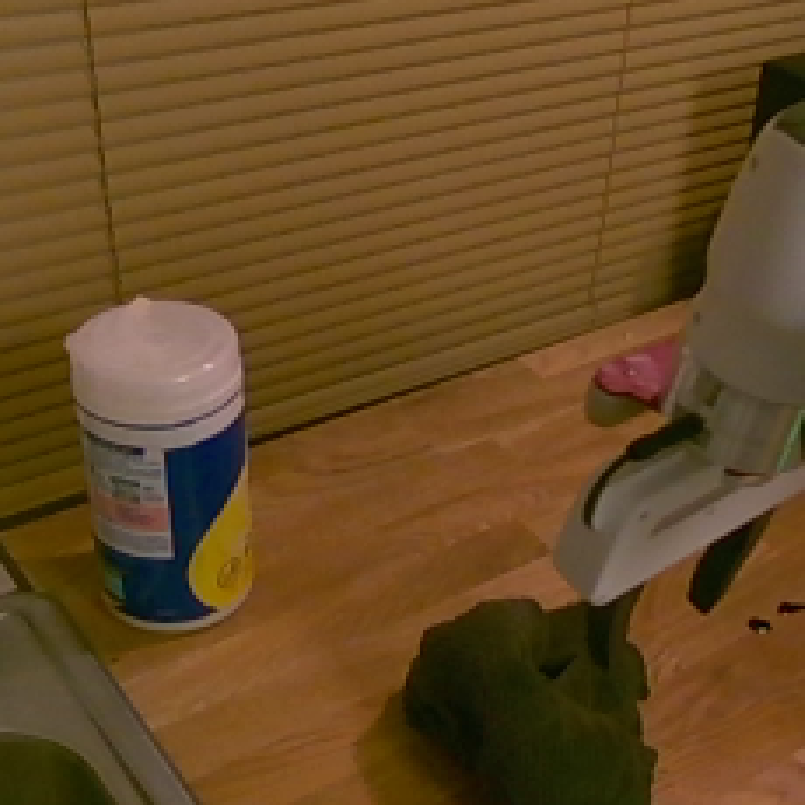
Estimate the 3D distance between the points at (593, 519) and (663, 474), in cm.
4.1
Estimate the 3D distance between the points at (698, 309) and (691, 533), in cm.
12.7
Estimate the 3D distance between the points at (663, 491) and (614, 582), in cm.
6.0
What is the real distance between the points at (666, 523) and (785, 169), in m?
0.196
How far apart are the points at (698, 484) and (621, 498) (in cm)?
4.7
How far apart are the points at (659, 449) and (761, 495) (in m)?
0.116
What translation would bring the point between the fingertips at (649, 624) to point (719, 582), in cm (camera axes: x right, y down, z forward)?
4.2, -2.5, 0.2
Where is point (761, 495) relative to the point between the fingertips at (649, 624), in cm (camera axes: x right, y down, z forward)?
5.6, -8.2, -7.0
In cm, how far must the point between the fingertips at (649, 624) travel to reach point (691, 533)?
12.2
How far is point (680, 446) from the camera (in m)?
0.690
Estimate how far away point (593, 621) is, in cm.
78.7
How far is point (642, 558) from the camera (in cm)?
70.9
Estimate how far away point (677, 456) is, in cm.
69.2
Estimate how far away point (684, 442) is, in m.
0.685
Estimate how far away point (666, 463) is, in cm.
68.7
